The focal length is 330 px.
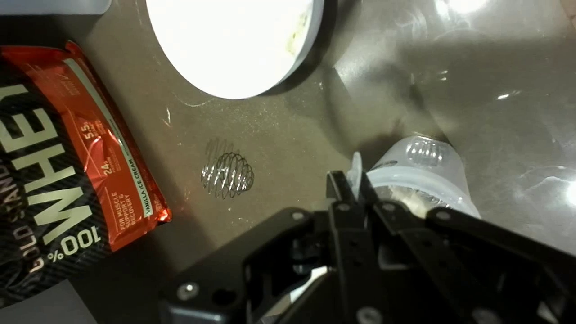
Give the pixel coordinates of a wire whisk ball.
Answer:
(229, 175)

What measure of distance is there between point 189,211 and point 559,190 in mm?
428

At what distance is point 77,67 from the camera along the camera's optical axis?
0.439 metres

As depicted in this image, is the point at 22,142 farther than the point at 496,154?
Yes

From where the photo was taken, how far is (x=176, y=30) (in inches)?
12.06

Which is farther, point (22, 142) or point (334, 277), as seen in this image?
point (22, 142)

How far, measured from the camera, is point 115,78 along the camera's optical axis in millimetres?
452

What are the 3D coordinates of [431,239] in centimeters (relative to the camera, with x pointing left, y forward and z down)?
(-4.2, 9.9, 2.3)

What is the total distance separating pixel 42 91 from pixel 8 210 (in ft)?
0.459

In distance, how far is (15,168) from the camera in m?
0.347

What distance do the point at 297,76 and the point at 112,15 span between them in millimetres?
265

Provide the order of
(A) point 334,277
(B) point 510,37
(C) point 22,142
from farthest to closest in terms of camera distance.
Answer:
(C) point 22,142, (B) point 510,37, (A) point 334,277

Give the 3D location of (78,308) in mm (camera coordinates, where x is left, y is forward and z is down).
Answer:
(330, 514, 227)

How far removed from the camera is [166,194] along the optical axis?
491 mm

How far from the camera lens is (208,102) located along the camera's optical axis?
39.9cm

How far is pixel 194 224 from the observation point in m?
0.488

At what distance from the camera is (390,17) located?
0.282m

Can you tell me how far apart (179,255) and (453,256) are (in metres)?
0.508
